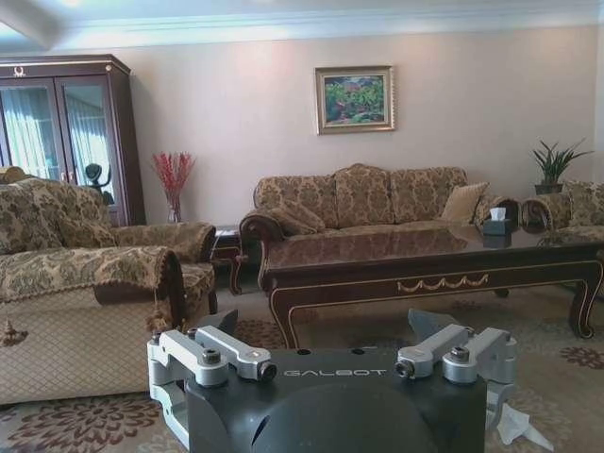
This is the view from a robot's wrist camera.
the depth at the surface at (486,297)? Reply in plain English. The distance between the lens and the surface at (486,297) is 257.9 cm.
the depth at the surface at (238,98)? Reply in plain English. The distance between the lens and the surface at (238,98) is 362.9 cm.
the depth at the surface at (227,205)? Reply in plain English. The distance between the lens and the surface at (227,205) is 374.6 cm.
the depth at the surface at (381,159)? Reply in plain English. The distance between the lens and the surface at (381,159) is 380.1 cm.
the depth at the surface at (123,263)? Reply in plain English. The distance between the lens and the surface at (123,263) is 137.0 cm.
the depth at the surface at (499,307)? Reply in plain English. The distance between the lens and the surface at (499,307) is 240.1 cm.
